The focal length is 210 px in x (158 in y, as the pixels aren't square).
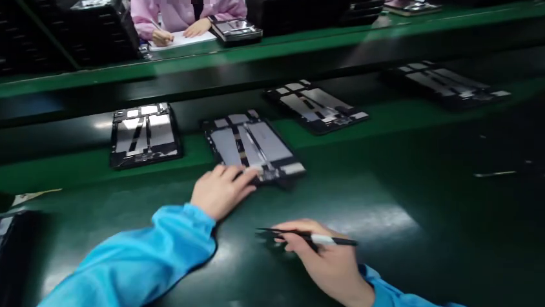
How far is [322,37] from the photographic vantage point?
0.906 meters

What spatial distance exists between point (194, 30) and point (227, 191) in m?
1.033

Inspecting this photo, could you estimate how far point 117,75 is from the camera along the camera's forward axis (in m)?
0.653

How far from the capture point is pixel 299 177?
41.9 cm

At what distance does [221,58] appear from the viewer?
2.583 ft

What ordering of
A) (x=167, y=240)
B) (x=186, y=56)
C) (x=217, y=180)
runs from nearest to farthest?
(x=167, y=240) → (x=217, y=180) → (x=186, y=56)

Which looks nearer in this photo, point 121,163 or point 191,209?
point 191,209

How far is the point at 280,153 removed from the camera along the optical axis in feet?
1.402

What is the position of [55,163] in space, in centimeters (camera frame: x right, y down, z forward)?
(-50.4, 3.5, 37.6)

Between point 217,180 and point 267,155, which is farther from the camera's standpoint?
point 267,155

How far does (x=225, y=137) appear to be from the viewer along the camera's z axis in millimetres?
441

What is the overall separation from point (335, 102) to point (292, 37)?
55.6 cm

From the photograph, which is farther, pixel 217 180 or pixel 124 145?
pixel 124 145

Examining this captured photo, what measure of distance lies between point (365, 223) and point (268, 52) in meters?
0.841

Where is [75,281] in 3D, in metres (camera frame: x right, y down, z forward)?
(-0.220, 0.195, 0.194)

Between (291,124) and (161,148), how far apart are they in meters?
0.309

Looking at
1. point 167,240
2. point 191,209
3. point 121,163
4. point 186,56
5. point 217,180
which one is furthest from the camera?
point 186,56

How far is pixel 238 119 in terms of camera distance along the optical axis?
48.4 cm

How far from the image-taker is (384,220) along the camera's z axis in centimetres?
40.3

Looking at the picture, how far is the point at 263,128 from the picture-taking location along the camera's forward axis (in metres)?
0.472

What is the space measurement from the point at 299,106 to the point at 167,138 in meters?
0.351

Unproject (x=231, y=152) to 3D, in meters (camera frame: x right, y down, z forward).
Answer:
(-0.083, -0.001, 0.416)

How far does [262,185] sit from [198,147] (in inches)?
6.83
